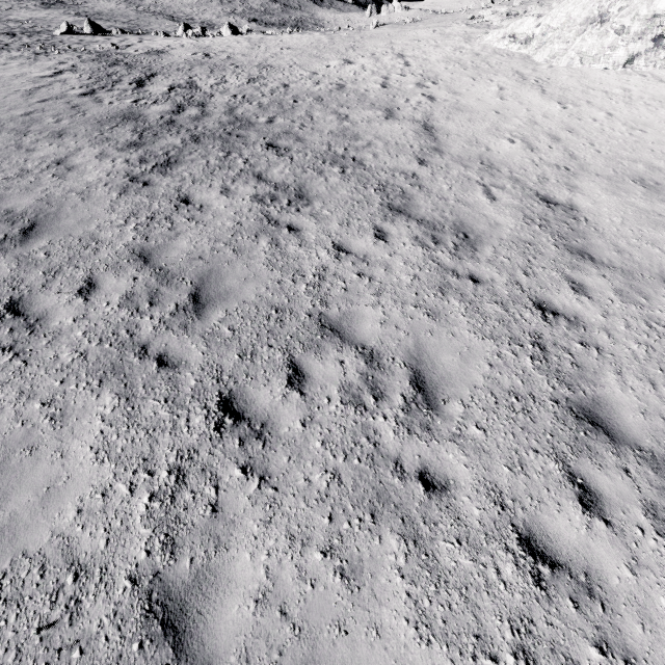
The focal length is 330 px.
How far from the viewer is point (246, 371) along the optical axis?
5055 mm

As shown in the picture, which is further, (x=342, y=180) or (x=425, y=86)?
(x=425, y=86)

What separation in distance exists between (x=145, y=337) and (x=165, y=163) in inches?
253

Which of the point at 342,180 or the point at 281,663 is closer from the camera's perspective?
the point at 281,663

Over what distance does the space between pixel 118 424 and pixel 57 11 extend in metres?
86.1

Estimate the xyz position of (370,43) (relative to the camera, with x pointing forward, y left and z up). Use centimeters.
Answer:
(2245, -256, 1954)

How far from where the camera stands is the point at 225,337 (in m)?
5.44

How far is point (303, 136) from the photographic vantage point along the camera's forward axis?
36.8 feet

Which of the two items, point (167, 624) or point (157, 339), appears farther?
point (157, 339)

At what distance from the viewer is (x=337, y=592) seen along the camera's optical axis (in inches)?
136

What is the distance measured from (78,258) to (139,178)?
3.41 m

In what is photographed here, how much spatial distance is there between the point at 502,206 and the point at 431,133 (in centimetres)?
504

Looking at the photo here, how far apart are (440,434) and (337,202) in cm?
617

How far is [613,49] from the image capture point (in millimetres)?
13852

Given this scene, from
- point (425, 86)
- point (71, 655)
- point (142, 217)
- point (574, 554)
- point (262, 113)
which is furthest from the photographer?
point (425, 86)

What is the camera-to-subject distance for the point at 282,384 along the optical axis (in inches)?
195

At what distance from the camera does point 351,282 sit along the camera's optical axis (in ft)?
21.4

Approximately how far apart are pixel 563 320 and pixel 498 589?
15.1 ft

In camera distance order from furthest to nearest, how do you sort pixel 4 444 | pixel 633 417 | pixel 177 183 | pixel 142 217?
pixel 177 183 → pixel 142 217 → pixel 633 417 → pixel 4 444

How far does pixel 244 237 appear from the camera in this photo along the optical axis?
724 cm

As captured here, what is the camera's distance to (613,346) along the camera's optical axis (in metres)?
5.73

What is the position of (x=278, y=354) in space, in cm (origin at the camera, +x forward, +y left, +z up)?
(531, 85, -36)

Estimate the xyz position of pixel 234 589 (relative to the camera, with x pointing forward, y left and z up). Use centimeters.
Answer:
(342, 101, -265)
